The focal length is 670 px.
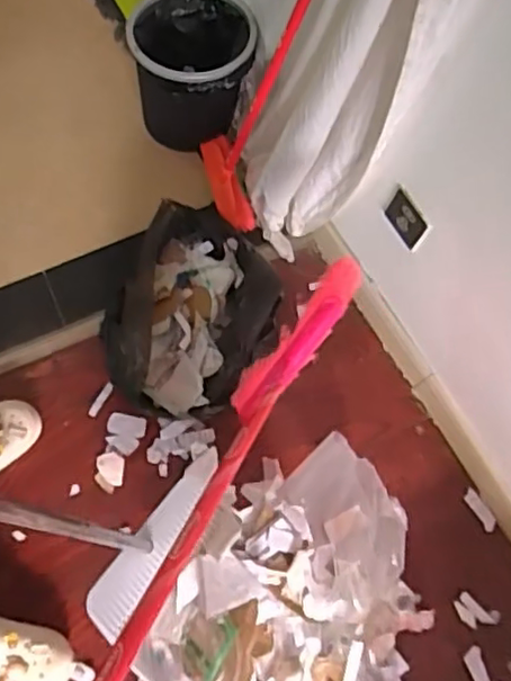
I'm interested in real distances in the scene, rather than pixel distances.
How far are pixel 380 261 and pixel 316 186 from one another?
0.191m

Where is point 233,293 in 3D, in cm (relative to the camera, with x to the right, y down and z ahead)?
(-4.7, -9.8, 131.8)

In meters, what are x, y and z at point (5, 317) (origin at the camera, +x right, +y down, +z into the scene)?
(-0.529, -0.048, 1.368)

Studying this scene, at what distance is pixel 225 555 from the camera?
39.29 inches

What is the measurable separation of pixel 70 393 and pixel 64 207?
46.8cm

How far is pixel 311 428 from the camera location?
135.5cm

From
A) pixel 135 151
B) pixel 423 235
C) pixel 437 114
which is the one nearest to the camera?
pixel 437 114

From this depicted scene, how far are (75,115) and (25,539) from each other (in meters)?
0.954

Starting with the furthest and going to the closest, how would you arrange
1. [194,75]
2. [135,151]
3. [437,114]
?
[135,151] > [194,75] > [437,114]

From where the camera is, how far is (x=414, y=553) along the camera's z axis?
129.4cm

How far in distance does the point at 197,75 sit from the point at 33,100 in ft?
1.712

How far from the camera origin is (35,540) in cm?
119.4

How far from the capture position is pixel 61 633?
1.178m

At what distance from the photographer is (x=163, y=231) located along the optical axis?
1.377 metres

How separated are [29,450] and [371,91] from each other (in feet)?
2.853

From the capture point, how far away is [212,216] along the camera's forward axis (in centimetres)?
140.3

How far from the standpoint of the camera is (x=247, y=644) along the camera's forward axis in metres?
0.979

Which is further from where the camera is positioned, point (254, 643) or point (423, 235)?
point (423, 235)

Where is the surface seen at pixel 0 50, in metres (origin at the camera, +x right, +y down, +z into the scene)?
(-0.644, -0.733, 1.525)

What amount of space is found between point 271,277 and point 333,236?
0.697 ft

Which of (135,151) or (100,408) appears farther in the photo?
(135,151)

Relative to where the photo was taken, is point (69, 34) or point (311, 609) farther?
point (69, 34)

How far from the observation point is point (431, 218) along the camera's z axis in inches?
45.49
